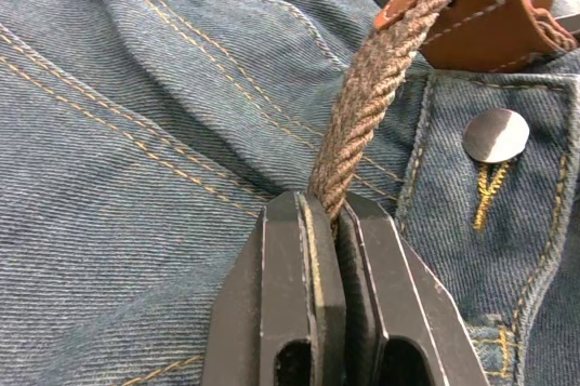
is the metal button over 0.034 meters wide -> No
